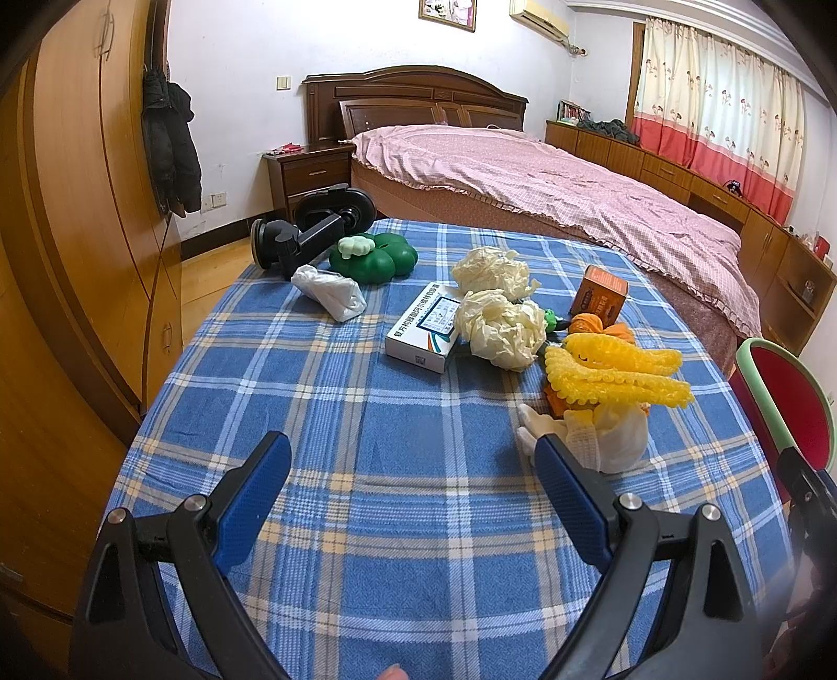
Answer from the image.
In reality, the white bag seen at (338, 293) is 1.2 in wide.
Of the white bag seen at (338, 293) and the blue plaid cloth seen at (414, 541), the more distant from the viewpoint is the white bag.
